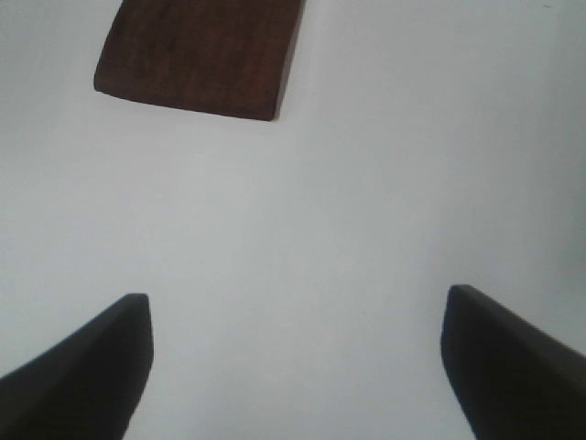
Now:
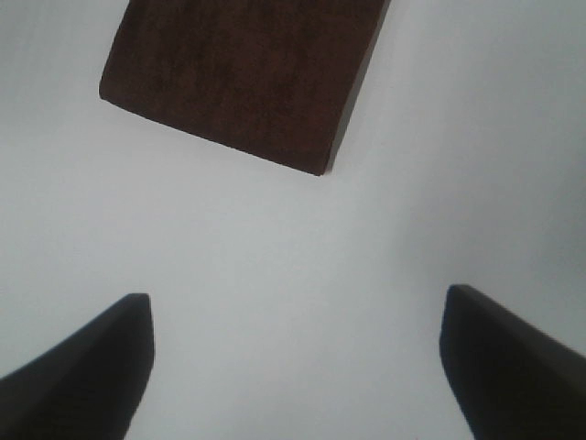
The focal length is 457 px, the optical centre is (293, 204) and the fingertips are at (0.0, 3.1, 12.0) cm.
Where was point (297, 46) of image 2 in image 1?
[244, 30]
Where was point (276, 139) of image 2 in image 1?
[234, 99]
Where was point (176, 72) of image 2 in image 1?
[154, 63]
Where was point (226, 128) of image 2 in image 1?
[195, 97]
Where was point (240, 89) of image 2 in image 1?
[204, 67]
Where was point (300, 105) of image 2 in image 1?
[250, 71]
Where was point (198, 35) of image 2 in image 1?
[170, 33]
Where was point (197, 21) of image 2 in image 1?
[169, 23]
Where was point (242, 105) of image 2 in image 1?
[206, 78]
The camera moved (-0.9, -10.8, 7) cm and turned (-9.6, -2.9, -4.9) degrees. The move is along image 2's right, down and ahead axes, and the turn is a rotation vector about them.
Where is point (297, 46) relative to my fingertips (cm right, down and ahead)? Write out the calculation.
Match in image 1: (244, 30)
Lens distortion: small
Without the rotation = (244, 30) rotated by (9.6, 2.9, 4.9) degrees = (284, -67)
Shift in y = -67 - 46 = -113 px
Pixels from centre = -67 - 204 = -271 px
Depth = (focal length * move down - pixels from centre * move ahead) / shift = (457 * (-10.8) - (-271) * 7) / (-113) = (-4935.6 - (-1897)) / (-113) = -3038.6 / (-113) = 26.9 cm
Right of the camera = (x - centre x) * depth / focal length = (297 - 293) * 26.9 / 457 = 0.2 cm
Down from the camera = (y - centre y) * depth / focal length = (46 - 204) * 26.9 / 457 = -9.3 cm
From the fingertips = (right, down, depth) - fingertips = (0.2, -9.3, 26.9) - (0.0, 3.1, 12.0) = (0.2, -12.4, 14.9) cm
Between the fingers? no
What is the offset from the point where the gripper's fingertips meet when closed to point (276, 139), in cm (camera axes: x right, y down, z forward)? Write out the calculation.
Match in image 1: (234, 99)
Lens distortion: small
Without the rotation = (234, 99) rotated by (9.6, 2.9, 4.9) degrees = (268, 11)
Shift in y = 11 - 139 = -128 px
Pixels from centre = 11 - 204 = -193 px
Depth = (focal length * move down - pixels from centre * move ahead) / shift = (457 * (-10.8) - (-193) * 7) / (-128) = (-4935.6 - (-1351)) / (-128) = -3584.6 / (-128) = 28.0 cm
Right of the camera = (x - centre x) * depth / focal length = (276 - 293) * 28.0 / 457 = -1.0 cm
Down from the camera = (y - centre y) * depth / focal length = (139 - 204) * 28.0 / 457 = -4.0 cm
From the fingertips = (right, down, depth) - fingertips = (-1.0, -4.0, 28.0) - (0.0, 3.1, 12.0) = (-1.0, -7.1, 16.0) cm
Between the fingers? no
